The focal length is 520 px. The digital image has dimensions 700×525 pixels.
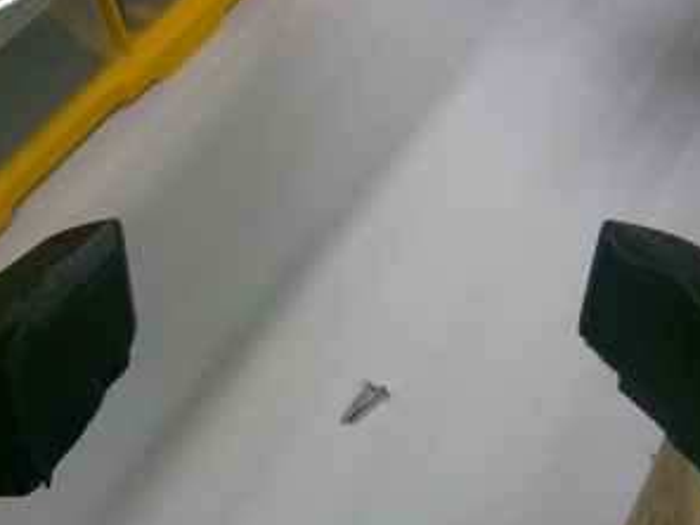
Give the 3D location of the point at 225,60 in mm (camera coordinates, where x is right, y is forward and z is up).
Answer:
(-75, 307, 122)

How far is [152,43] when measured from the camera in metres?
0.274

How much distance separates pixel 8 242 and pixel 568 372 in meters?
0.302

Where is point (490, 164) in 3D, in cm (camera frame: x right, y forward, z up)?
(8.4, 31.3, 5.9)

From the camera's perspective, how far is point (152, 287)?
0.260m

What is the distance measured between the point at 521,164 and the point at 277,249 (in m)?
0.157

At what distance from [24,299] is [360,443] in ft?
0.694

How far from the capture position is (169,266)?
10.43 inches

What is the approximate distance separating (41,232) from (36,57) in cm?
8.7

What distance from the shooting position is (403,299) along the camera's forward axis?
0.917 ft

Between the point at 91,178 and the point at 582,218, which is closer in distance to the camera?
the point at 91,178

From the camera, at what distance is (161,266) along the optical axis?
0.264 m

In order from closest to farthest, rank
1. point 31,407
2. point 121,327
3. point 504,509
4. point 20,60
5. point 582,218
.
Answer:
point 31,407 → point 121,327 → point 20,60 → point 504,509 → point 582,218

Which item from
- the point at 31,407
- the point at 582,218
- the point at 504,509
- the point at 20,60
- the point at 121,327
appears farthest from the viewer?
the point at 582,218

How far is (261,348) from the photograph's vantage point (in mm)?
260

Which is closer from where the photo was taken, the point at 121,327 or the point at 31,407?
the point at 31,407

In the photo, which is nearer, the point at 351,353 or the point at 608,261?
the point at 608,261

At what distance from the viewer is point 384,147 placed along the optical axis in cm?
30.6

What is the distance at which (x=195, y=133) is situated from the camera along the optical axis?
0.950ft

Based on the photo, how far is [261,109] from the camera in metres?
0.301

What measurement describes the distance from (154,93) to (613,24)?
30.7 centimetres

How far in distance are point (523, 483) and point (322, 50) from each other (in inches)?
10.66

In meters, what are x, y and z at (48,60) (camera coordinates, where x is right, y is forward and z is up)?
(-0.139, 0.228, 0.093)
